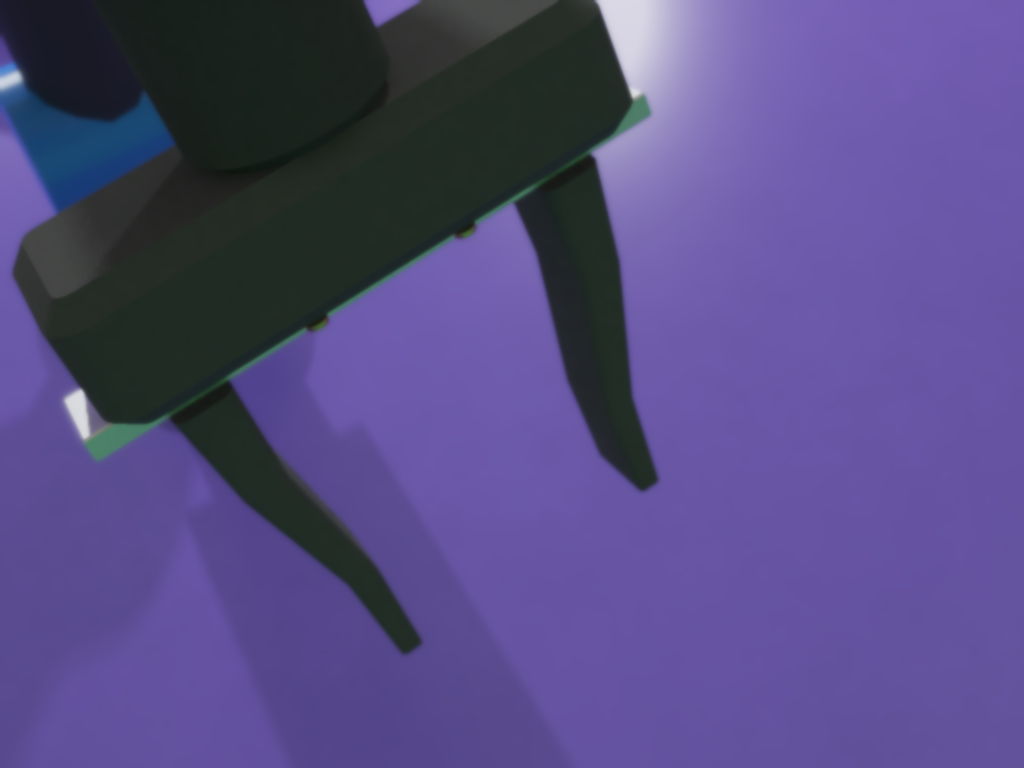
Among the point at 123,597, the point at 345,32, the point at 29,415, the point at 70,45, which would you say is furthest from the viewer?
the point at 29,415

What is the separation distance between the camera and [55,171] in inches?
28.13

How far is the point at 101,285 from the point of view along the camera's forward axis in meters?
0.253

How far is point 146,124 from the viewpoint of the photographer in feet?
2.380

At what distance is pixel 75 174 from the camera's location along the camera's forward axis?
72.0cm

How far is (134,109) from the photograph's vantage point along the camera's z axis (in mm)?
722

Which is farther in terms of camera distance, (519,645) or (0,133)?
(0,133)

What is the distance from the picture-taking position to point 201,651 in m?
0.722

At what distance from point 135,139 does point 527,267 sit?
9.25 inches

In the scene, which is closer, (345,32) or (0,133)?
(345,32)

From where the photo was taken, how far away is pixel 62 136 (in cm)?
71.2

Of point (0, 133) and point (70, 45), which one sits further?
point (0, 133)

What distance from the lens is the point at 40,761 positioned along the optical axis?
69.6 cm

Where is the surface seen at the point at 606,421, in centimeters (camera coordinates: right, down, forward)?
(2.2, 0.9, 33.3)

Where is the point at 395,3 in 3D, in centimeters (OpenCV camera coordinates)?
(-7.7, -25.2, 96.6)

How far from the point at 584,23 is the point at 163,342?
0.319 feet

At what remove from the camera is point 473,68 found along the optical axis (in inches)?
10.54

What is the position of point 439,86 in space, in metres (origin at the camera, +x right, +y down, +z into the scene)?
(-0.013, -0.054, 0.266)

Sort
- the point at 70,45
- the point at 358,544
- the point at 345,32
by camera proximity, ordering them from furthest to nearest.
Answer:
the point at 70,45 > the point at 358,544 > the point at 345,32

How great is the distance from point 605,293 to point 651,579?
438 millimetres

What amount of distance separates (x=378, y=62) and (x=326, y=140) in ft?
0.058

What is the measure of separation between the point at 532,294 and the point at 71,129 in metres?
0.267

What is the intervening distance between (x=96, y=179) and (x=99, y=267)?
497mm
